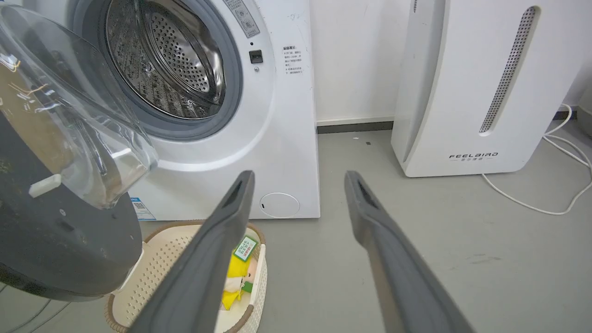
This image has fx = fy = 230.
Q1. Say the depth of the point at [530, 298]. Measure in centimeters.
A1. I'd estimate 45.9 cm.

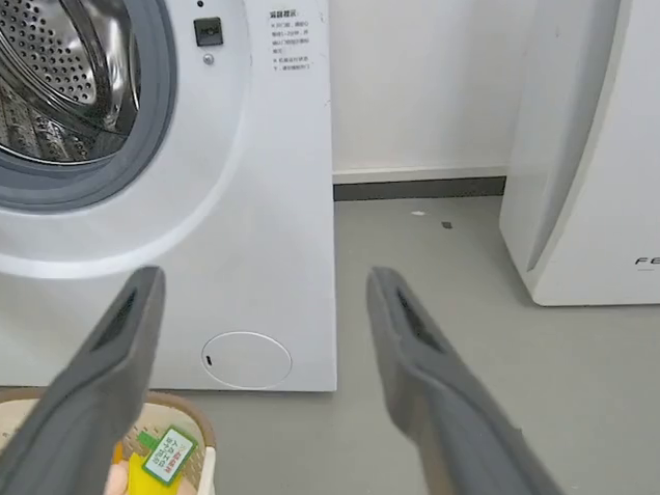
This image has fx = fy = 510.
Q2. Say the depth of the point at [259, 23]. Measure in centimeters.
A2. I'd estimate 39.2 cm.

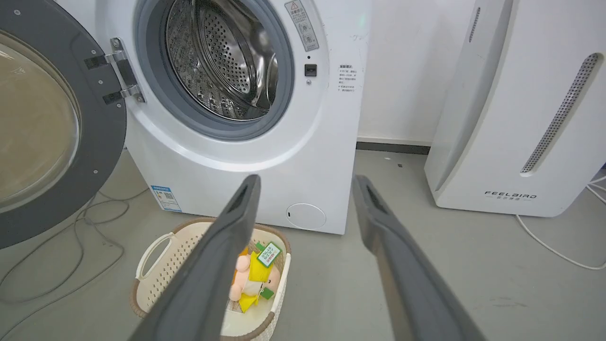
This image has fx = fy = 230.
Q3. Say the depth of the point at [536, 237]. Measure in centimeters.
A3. I'd estimate 65.6 cm.

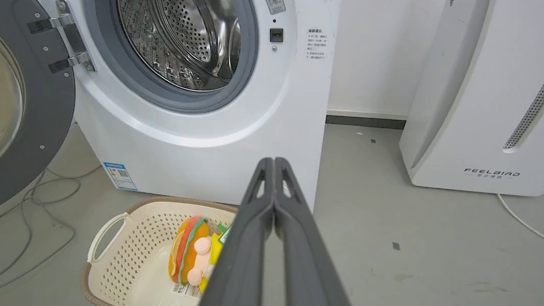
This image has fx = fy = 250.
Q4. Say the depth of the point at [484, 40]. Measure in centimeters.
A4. I'd estimate 48.0 cm.

